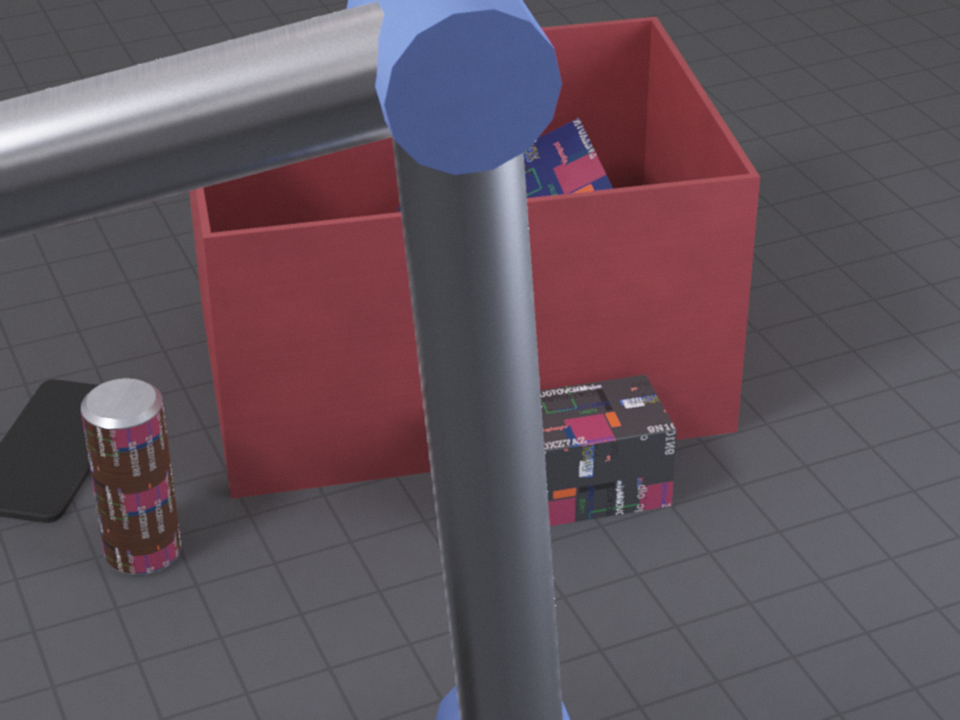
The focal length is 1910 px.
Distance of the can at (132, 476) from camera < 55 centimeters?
no

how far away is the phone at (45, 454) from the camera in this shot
roughly 140 centimeters

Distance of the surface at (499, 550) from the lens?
roughly 90 centimeters

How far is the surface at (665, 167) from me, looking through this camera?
roughly 152 centimeters

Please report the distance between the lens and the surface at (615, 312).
roughly 135 centimeters

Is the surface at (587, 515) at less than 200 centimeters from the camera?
yes

